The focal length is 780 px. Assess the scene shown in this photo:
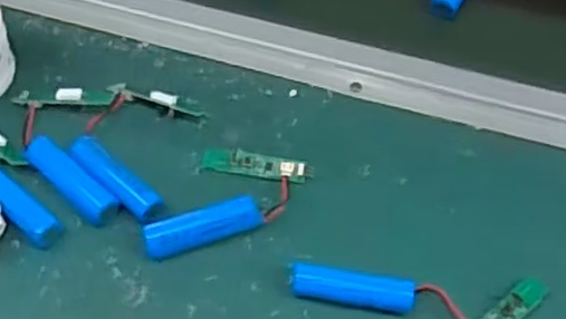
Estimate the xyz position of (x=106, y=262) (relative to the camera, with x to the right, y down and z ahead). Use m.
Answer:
(-0.101, 0.059, 0.454)

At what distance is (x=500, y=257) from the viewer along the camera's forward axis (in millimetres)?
470

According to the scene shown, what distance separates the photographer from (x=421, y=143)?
50.0 centimetres

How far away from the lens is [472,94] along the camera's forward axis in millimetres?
519

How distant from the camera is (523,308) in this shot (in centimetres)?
43.6

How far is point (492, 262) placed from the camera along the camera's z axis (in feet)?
1.538

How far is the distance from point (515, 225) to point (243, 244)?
6.57 inches

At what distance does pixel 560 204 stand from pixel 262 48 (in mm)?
224

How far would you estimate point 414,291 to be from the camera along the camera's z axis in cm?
43.4

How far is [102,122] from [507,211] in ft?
0.852

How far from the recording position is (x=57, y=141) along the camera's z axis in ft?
1.601

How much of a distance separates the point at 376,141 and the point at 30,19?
0.258 m

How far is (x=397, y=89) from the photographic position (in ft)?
1.716

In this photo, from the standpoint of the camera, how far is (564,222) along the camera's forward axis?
0.479 m

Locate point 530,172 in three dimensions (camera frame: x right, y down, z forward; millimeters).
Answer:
(156, 8, 491)

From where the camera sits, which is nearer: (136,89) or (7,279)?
(7,279)

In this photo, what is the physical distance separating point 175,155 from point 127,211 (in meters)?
0.047

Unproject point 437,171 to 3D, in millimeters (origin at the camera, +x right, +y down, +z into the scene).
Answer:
(97, 7, 490)

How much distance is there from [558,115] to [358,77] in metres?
0.134
